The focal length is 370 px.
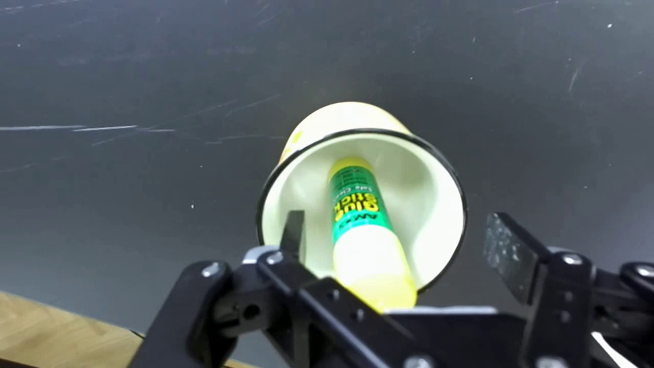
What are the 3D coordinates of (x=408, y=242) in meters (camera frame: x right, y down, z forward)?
(0.044, 0.031, 0.206)

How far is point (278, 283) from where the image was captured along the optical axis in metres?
0.105

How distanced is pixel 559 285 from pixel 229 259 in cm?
22.6

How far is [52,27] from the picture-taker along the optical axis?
213 millimetres

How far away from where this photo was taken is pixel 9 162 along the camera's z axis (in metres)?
0.243

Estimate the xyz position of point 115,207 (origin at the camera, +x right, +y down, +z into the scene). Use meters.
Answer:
(-0.147, 0.015, 0.258)

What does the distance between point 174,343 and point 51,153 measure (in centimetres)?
22.3

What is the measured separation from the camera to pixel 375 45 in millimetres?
221

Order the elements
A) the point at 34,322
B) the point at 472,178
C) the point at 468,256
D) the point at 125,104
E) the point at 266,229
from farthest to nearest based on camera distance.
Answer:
the point at 34,322
the point at 468,256
the point at 472,178
the point at 125,104
the point at 266,229

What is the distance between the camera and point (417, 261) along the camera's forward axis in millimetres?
191

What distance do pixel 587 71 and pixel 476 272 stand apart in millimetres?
156

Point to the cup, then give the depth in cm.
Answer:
(426, 214), 20.0 cm

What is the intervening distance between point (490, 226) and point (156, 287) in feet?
0.803

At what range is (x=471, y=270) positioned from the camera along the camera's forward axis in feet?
0.949

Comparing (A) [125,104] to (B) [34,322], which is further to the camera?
(B) [34,322]

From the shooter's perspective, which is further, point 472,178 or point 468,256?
point 468,256

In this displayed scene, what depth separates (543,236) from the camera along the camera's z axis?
0.279m

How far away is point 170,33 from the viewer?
0.216 meters
